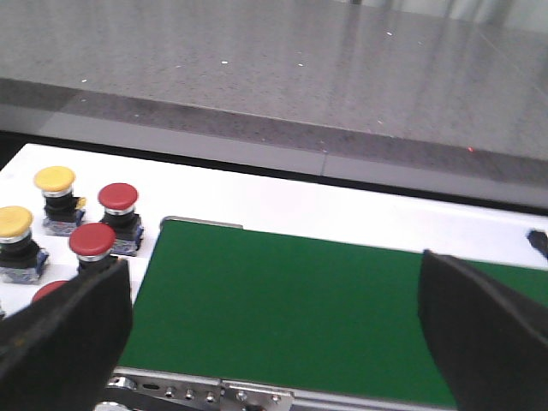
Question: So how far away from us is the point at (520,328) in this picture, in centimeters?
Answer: 7.0

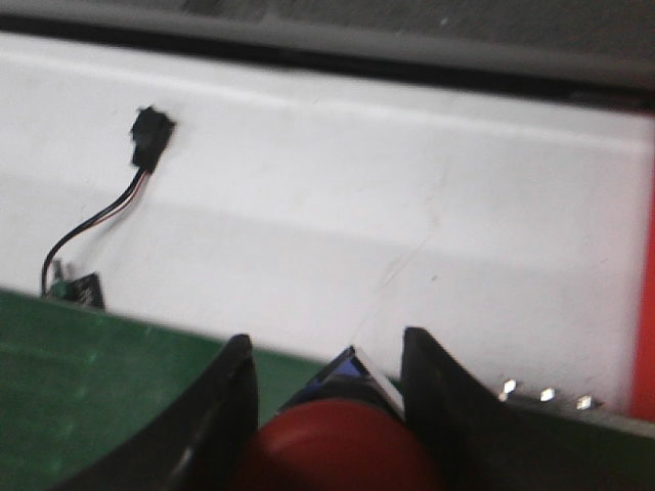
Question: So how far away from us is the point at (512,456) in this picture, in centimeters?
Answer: 6.7

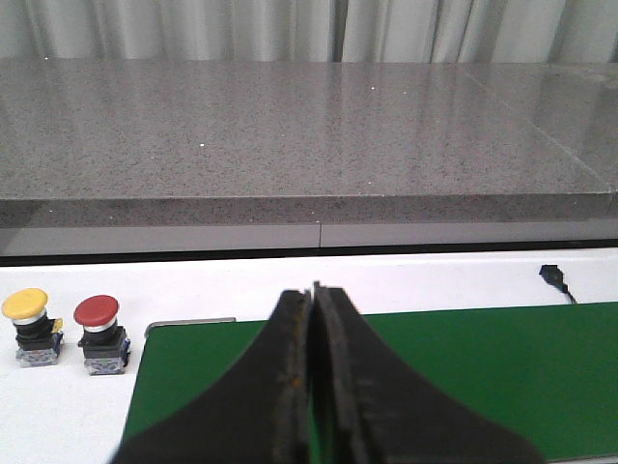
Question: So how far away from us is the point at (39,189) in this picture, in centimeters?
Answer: 57.9

